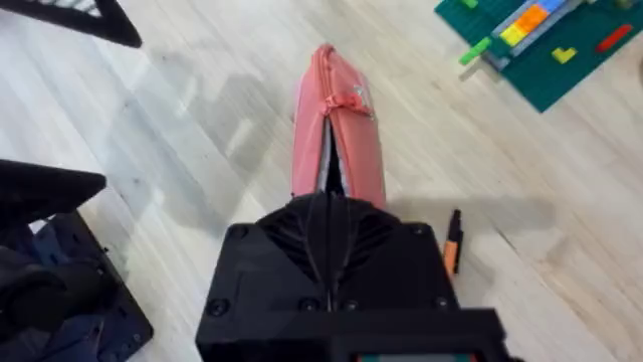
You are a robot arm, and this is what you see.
Operator: 20 cm: is pixel (9,103) farther than that from the camera? Write 1 for yes and 0 for no.
Robot: 1
Operator: What's the distance to pixel (577,289) from the camera position? Use centimeters. No need to be exact.
Robot: Around 35 cm.
Operator: Camera-to-pixel (619,161) range? Use centimeters. No need to be exact.
Robot: I'd estimate 36 cm.
Operator: How far is pixel (150,227) from where the picture was taken? Use centimeters. No need to be exact.
Robot: 45 cm.
Operator: How far off is pixel (577,289) from pixel (111,240)? Use centimeters. No need to be exact.
Robot: 52 cm or so.
Operator: Which would the camera see as farther away: pixel (563,315) or pixel (111,240)?
Robot: Pixel (111,240) sits farther back.
Operator: Please tell me the depth of pixel (96,162) as seen from the camera. Use centimeters. No need to be exact.
Robot: Looks like 48 cm.
